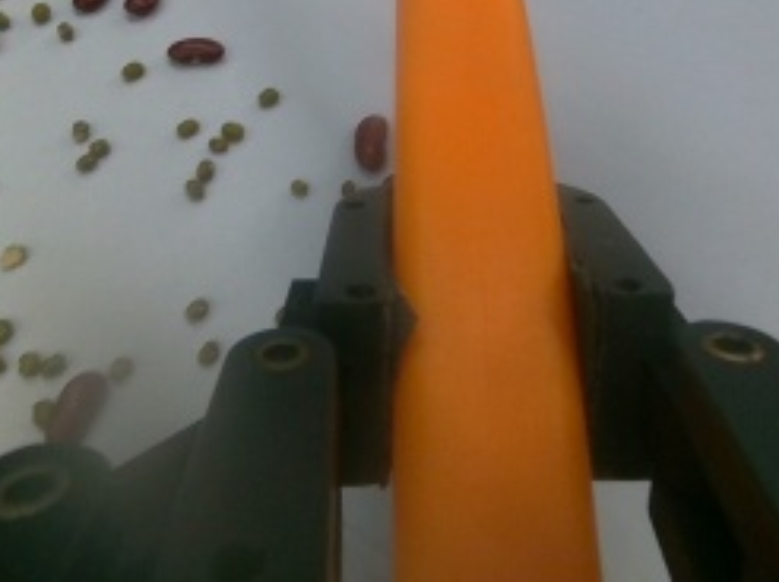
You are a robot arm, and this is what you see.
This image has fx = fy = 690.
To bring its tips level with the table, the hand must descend 47 mm.
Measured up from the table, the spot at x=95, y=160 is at 0 mm.
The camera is 143 mm above the table.
